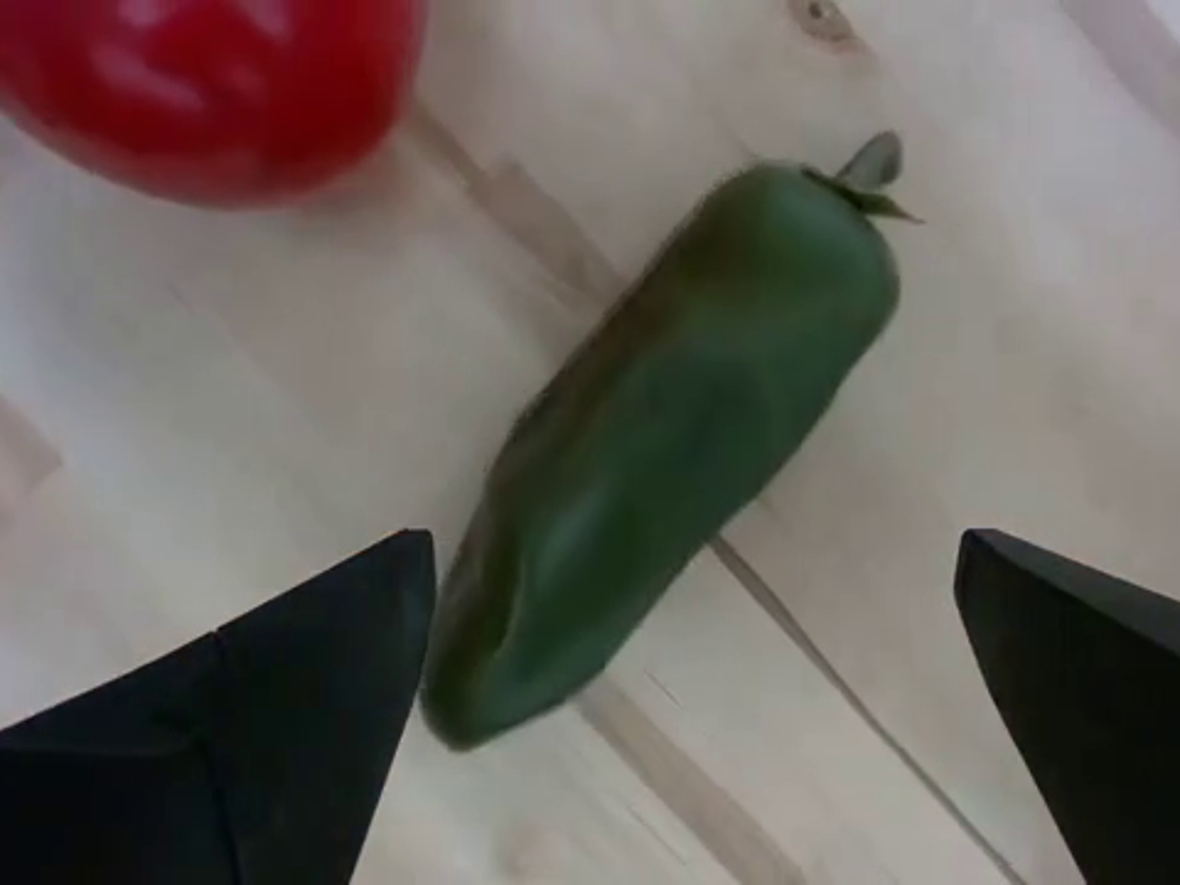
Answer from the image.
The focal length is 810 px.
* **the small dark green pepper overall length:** 13.7 cm
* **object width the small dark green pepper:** 4.1 cm
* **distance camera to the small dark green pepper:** 12.5 cm
